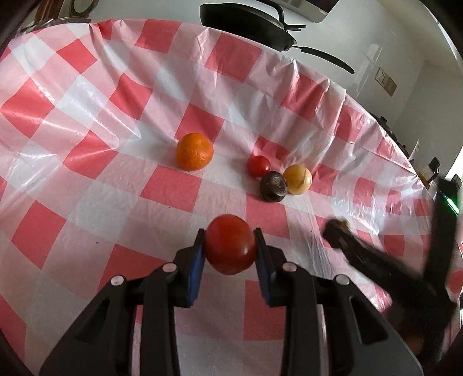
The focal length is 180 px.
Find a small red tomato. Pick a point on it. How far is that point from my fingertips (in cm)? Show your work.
Where the fingertips would meet: at (230, 236), depth ≈ 13.1 cm
Small red tomato: at (257, 165), depth ≈ 23.6 cm
Forward = object depth - fingertip depth = 23.6 - 13.1 = 10.5 cm
Right of the fingertips ≈ 3.6 cm
Down from the fingertips ≈ -6.8 cm
Distance = √(forward² + right² + down²) = √(10.5² + 3.6² + (-6.8)²) = 13.0 cm
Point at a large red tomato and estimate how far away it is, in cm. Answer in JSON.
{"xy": [230, 253], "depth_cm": 9.5}
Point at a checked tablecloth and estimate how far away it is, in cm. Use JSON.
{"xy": [87, 138], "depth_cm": 14.8}
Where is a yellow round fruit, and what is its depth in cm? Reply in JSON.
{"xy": [297, 179], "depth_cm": 23.3}
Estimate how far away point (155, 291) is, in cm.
6.2
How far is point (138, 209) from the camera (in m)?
0.147
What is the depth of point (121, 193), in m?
0.151
